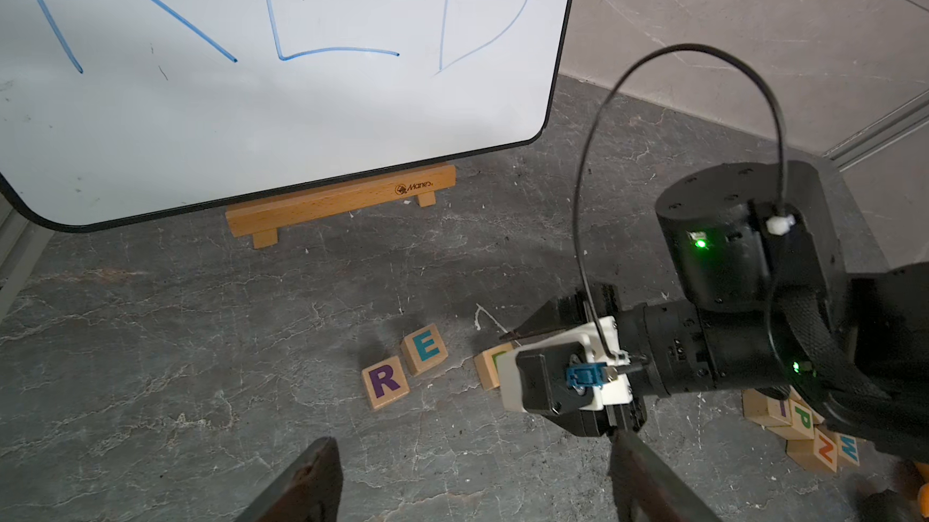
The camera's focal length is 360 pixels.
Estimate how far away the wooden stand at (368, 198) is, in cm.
29.6
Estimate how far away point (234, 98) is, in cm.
24.2
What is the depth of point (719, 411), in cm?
39.5
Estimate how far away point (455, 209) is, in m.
0.398
